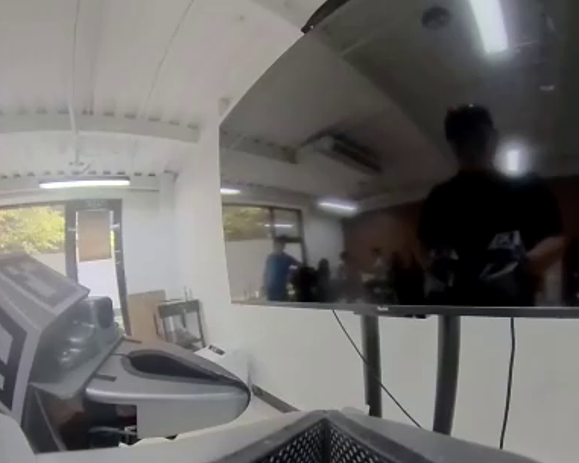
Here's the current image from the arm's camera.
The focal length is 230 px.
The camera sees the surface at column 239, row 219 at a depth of 763 millimetres.
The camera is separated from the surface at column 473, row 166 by 262 millimetres.
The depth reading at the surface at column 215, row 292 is 2271 millimetres.
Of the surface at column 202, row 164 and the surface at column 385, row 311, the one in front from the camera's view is the surface at column 385, row 311.
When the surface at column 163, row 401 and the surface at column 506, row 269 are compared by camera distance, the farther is the surface at column 506, row 269.
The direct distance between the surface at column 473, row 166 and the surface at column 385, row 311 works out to 264 millimetres.
